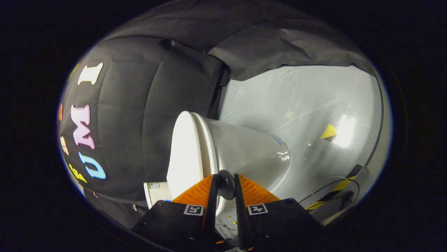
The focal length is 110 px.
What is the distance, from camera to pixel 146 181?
0.779 meters

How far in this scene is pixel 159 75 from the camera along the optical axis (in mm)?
567

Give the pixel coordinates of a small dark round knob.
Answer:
[225, 183]

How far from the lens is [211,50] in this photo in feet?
1.980

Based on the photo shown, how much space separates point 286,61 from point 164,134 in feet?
3.116

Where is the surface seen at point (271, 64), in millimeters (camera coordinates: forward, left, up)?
(463, -236, 375)

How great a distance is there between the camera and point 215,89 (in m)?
0.905

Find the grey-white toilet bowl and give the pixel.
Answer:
(249, 150)

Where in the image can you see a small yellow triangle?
[329,131]

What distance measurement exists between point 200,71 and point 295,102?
70.9 centimetres

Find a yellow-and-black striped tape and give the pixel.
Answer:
(340,185)

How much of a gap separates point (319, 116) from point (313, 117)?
2.4cm

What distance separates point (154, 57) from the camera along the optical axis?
1.510 ft

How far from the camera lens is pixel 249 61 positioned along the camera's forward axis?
558 millimetres

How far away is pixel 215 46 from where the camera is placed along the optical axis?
54.5cm

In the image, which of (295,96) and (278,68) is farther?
(278,68)

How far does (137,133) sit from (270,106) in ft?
2.824

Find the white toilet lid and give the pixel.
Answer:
(186, 153)

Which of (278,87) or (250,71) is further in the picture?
(250,71)

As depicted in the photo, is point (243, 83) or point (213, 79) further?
point (213, 79)

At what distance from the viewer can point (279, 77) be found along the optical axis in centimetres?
43.4

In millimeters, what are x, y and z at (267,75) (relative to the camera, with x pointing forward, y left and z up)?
(500, -216, 316)
